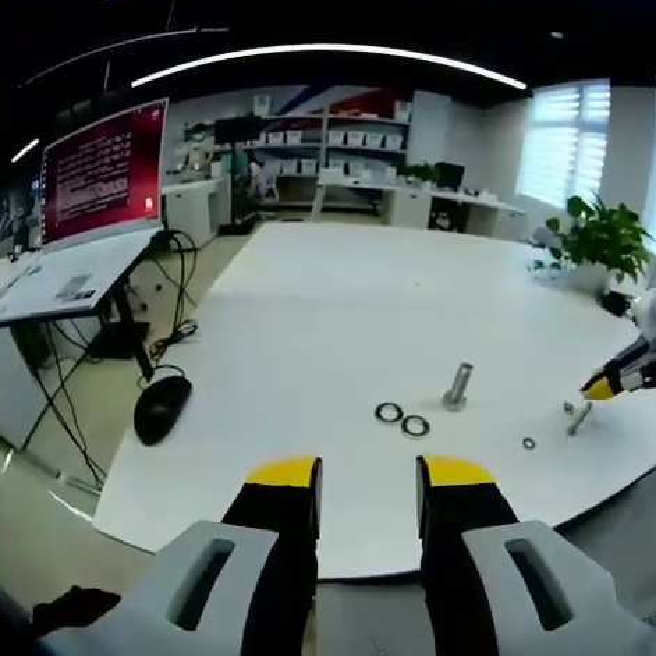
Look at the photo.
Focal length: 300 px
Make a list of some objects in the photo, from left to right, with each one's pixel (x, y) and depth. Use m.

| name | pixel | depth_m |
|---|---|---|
| black computer mouse | [158, 408] | 0.291 |
| computer monitor | [240, 130] | 2.930 |
| green potted plant | [425, 173] | 2.970 |
| computer monitor | [450, 176] | 3.219 |
| metal bolt | [454, 400] | 0.376 |

